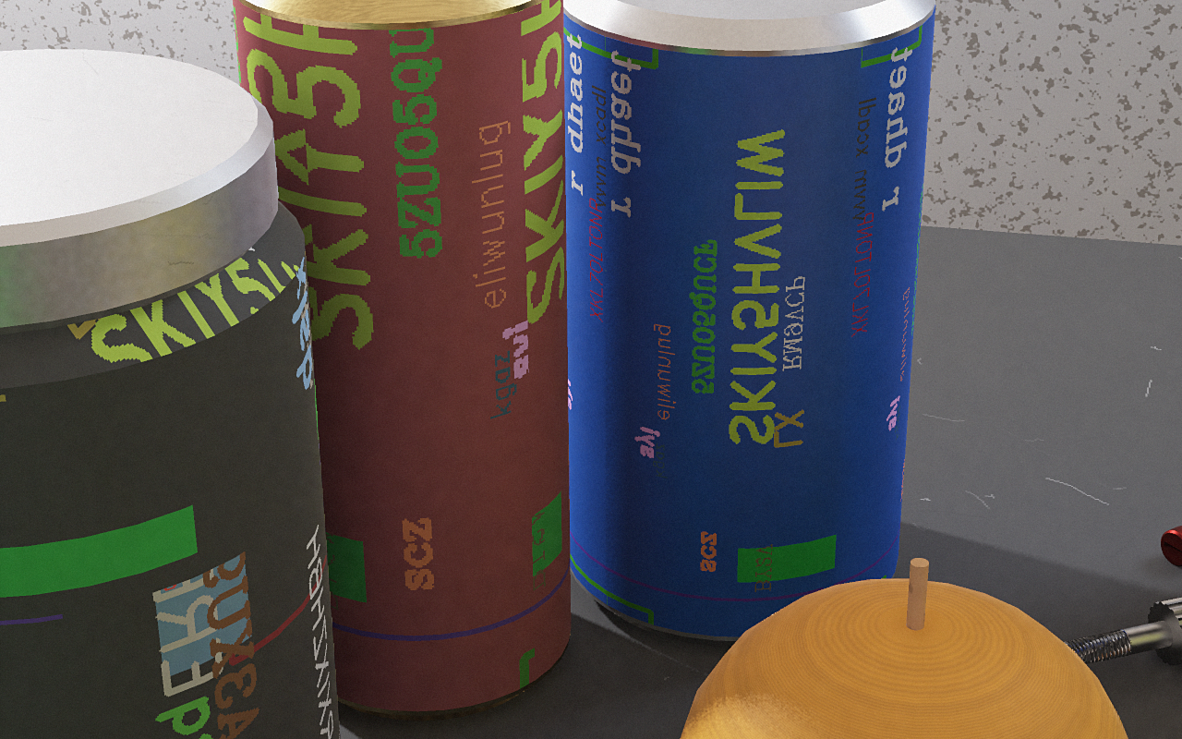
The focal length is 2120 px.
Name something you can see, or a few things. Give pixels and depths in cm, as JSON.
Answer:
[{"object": "bolt", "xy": [1139, 637], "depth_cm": 38.8}]

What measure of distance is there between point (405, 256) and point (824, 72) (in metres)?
0.075

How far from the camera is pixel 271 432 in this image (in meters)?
0.300

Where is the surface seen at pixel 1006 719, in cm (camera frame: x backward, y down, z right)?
(-28.2, 4.6, 5.5)

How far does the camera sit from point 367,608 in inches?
14.40

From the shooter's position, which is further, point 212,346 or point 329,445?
point 329,445

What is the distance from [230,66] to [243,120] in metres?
0.518

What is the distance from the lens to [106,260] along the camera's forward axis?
0.272 m

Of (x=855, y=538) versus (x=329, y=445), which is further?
(x=855, y=538)

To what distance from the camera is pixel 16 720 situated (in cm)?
29.3

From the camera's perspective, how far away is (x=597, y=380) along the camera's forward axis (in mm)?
385

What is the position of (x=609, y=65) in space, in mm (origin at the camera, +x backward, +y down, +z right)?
(-356, -51, 3)

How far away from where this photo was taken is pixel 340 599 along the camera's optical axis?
0.367 m

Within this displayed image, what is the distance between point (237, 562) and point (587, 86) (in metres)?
0.110

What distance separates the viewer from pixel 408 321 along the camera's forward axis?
0.340 meters

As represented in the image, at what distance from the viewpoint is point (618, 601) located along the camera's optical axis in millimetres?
401

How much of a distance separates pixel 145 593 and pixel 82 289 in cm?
4.5

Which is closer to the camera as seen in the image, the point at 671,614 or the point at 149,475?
the point at 149,475
